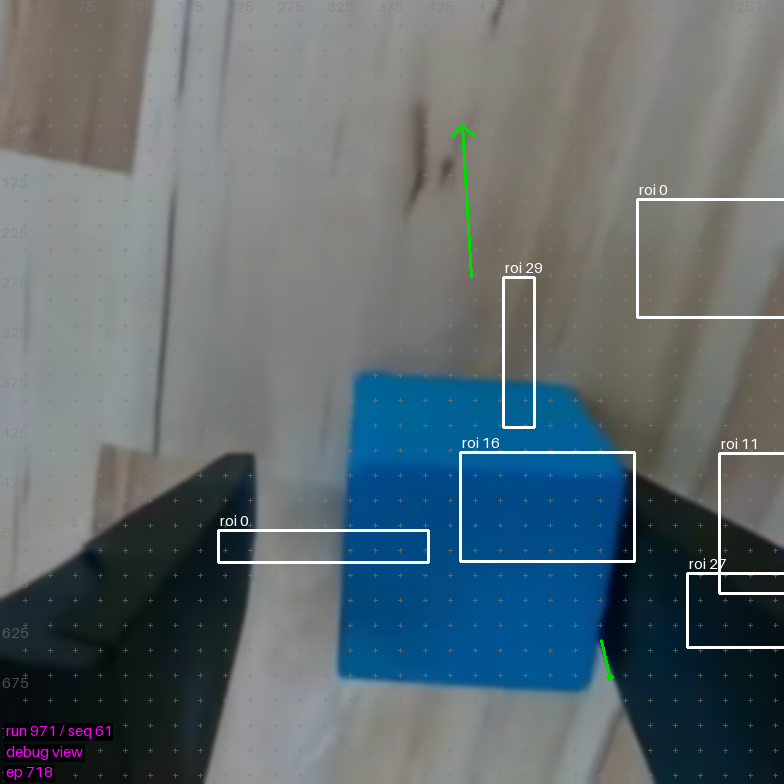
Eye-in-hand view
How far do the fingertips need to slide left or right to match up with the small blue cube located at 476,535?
Right 0.004 metres.
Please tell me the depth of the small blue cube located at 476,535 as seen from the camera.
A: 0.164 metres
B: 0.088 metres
B
